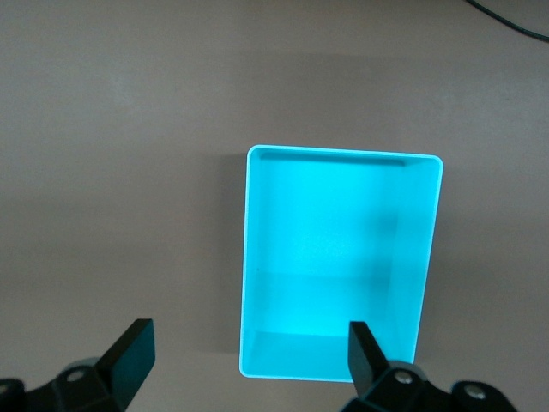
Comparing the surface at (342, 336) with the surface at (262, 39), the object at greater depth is the surface at (342, 336).
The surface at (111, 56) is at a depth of 18.8 in.
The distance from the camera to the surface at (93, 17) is 18.4 in.
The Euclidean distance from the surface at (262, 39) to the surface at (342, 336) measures 19.0 in.
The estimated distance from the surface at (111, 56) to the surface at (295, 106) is 10.9 in.
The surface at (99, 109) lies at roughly 19.3 in from the camera.
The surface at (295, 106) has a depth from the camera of 19.2 in.
